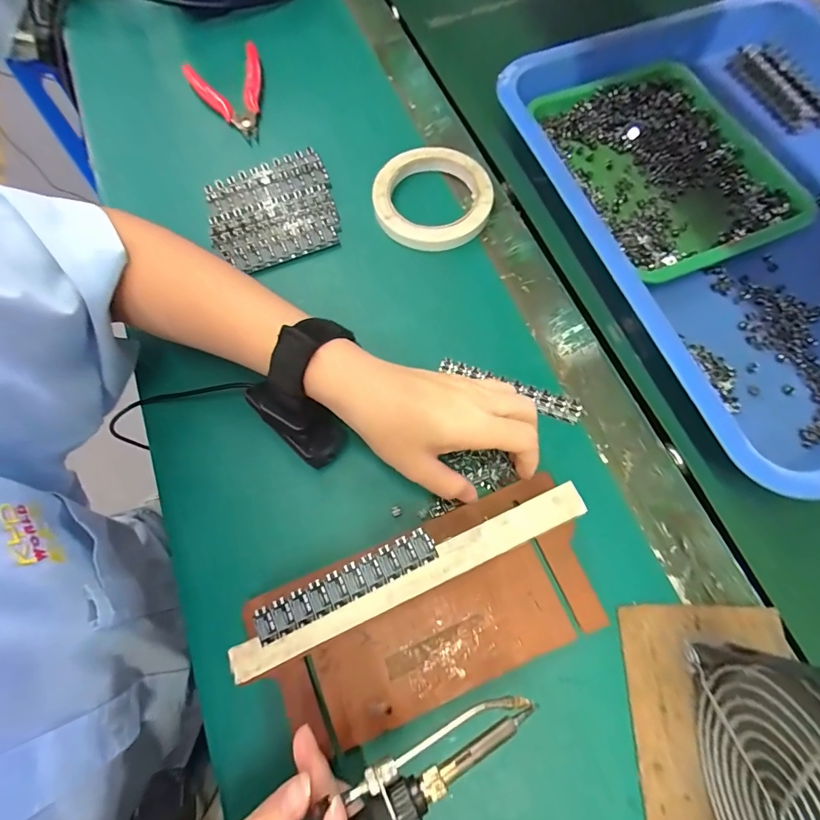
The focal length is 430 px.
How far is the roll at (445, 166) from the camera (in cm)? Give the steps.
Opposite edges: (371, 199), (493, 199)
Physical size ≈ 10.8 cm
Size in the image = 493 - 371 = 122 px
Depth = focal length × physical size / size in the image = 430 × 10.8 / 122 = 38.1 cm
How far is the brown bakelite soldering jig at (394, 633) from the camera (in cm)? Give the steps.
Opposite edges: (231, 669), (586, 510)
Physical size ≈ 23.2 cm
Size in the image = √((586 - 231)² + (669 - 510)²) = 389 px
Depth = focal length × physical size / size in the image = 430 × 23.2 / 389 = 25.6 cm
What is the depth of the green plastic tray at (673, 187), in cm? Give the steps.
Opposite edges: (531, 104), (813, 218)
Physical size ≈ 26.9 cm
Size in the image = √((813 - 531)² + (218 - 104)²) = 304 px
Depth = focal length × physical size / size in the image = 430 × 26.9 / 304 = 38.0 cm
